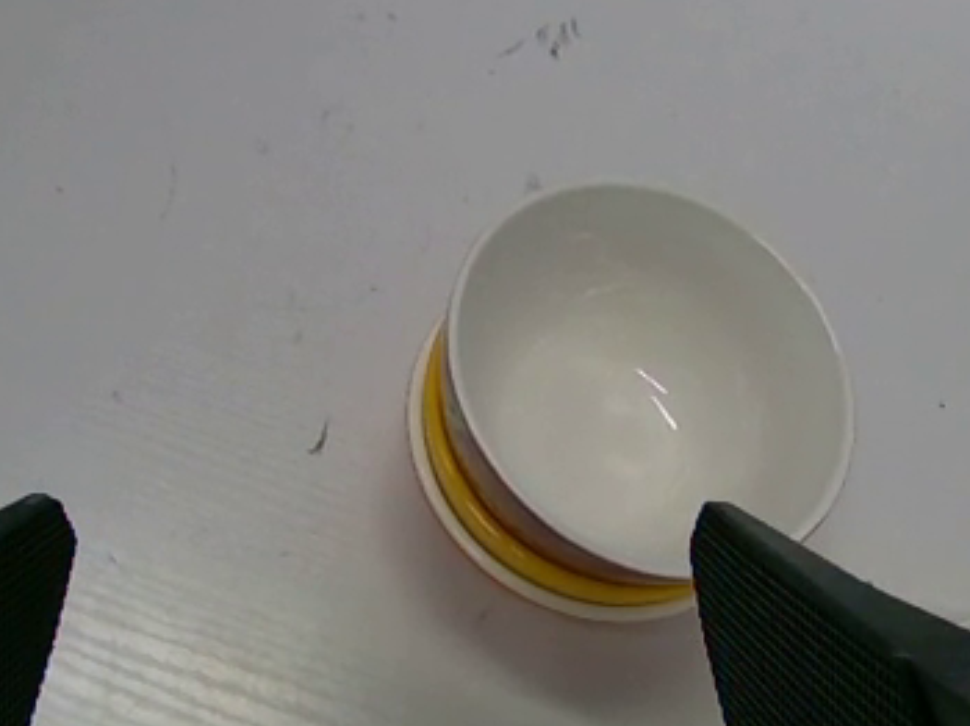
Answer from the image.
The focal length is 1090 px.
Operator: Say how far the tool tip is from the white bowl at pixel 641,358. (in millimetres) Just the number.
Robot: 201
